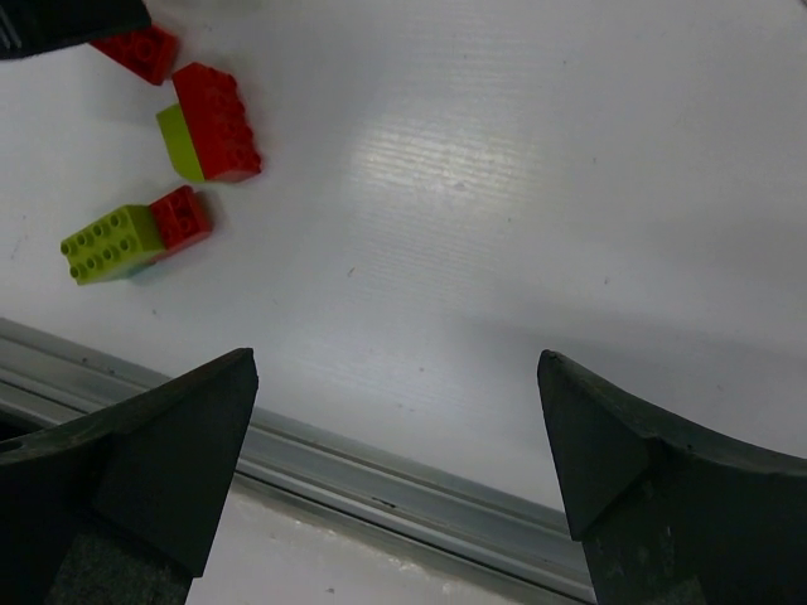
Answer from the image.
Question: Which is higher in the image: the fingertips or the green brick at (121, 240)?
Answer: The green brick at (121, 240).

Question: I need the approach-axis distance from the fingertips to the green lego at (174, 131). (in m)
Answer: 0.179 meters.

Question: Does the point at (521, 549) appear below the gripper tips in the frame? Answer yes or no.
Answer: Yes.

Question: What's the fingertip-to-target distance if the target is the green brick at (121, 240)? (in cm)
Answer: 23.8 centimeters.

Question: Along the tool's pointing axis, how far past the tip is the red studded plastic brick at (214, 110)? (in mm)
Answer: 183 millimeters.

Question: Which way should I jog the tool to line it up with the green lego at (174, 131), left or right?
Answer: Left.

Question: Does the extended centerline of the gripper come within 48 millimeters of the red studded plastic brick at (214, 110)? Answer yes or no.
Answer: No.

